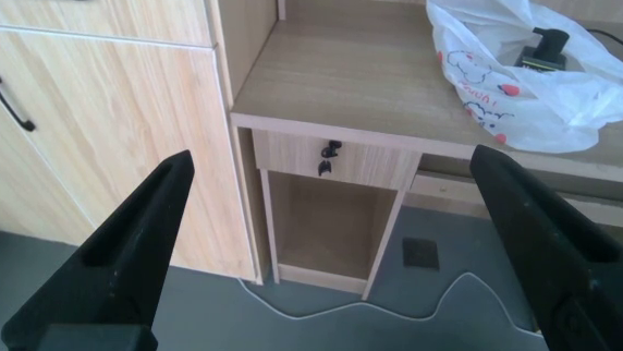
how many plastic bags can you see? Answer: one
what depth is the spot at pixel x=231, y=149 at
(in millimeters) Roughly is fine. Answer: Around 624 mm
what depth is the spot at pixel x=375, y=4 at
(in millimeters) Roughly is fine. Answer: Around 810 mm
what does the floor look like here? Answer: plain dark grey
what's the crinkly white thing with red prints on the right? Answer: a plastic bag
